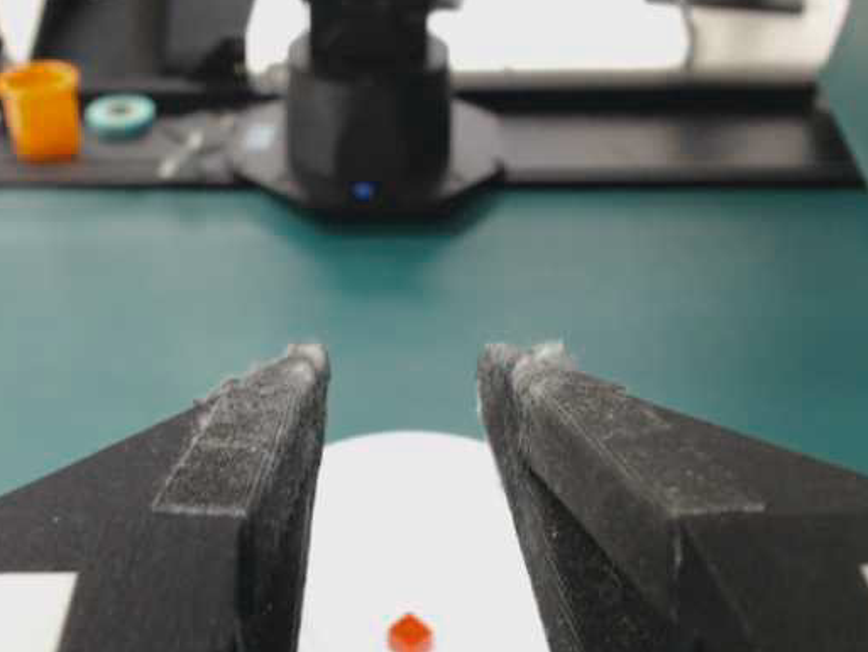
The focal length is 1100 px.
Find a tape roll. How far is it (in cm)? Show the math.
Position in the image: (119, 116)
Edge pixels: (83, 118), (154, 118)
Apparent span = 154 - 83 = 71 px
Actual span ≈ 5.0 cm
Depth = focal length * actual span / apparent span = 1100 * 5.0 / 71 = 77.5 cm
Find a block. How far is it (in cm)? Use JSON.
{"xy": [410, 639], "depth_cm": 42.8}
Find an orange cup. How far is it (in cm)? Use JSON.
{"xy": [38, 110], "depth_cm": 73.9}
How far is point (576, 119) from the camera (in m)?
0.82
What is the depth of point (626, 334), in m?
0.62
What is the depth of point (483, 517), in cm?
46.6
